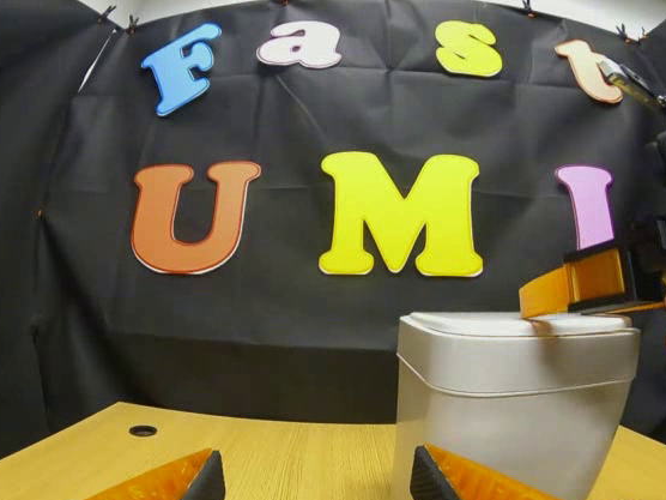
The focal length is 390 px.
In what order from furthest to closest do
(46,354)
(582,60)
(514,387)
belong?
1. (582,60)
2. (46,354)
3. (514,387)

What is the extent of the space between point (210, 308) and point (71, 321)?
34.4cm

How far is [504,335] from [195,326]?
25.02 inches

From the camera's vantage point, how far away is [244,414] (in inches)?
26.98

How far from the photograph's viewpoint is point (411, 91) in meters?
0.81

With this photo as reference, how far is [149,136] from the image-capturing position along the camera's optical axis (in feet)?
2.62

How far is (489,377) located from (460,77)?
0.86 metres

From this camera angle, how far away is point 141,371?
2.293 feet

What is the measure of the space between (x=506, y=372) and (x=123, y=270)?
75.5cm

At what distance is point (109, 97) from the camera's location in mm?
774

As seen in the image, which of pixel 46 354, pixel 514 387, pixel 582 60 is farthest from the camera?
pixel 582 60

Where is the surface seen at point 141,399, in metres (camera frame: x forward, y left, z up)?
(0.694, 0.417, -0.357)

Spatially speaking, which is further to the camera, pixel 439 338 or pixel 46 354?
pixel 46 354

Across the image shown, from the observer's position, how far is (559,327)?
0.728 feet

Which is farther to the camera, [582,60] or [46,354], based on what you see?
[582,60]

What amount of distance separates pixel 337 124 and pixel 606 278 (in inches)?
28.55

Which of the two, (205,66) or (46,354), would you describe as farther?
(205,66)

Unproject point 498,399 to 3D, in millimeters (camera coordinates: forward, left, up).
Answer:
(212, -109, -106)

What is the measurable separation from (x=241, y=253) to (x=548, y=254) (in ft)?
2.07

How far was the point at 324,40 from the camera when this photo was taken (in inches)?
33.03

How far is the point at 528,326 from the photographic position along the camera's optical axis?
0.739 feet

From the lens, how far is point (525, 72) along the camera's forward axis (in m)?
0.81

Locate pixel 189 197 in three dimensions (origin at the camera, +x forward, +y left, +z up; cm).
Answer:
(76.7, 30.1, 13.3)
